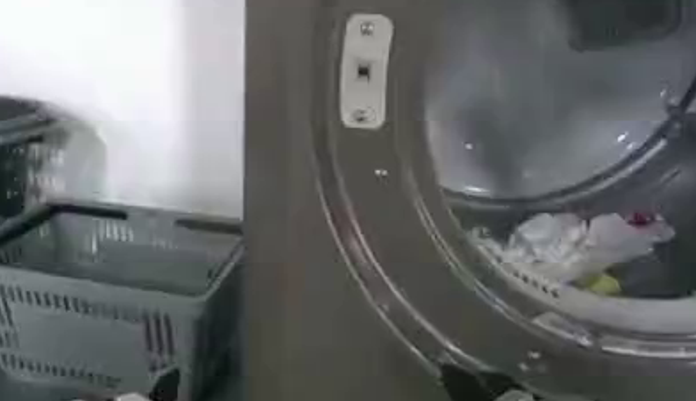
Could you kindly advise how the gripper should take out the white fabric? Pinch a loose fold of the fabric and pull it out slowly so that it doesn't snag on the rim.
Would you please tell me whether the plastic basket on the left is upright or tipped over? The plastic basket is upright.
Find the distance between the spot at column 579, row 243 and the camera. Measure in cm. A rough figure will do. 10
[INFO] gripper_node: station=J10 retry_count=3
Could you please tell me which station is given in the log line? The station given in the log line is J10.
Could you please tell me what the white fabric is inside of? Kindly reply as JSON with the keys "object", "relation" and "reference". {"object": "white fabric", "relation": "in", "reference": "drum of the laundry machine"}
